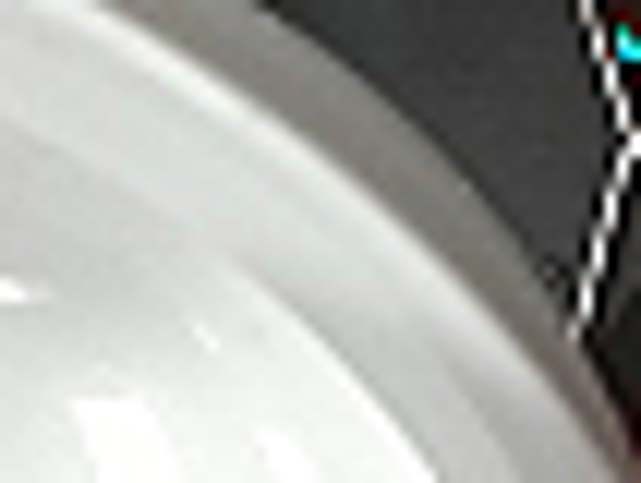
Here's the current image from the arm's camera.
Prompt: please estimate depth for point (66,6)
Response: 9.7 centimetres

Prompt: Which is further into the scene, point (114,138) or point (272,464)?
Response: Point (272,464)

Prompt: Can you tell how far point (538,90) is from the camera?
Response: 49.5 centimetres

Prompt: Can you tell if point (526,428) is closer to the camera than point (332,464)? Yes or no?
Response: Yes

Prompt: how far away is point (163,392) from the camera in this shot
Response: 15.2 centimetres

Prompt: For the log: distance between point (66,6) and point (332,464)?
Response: 7.5 centimetres

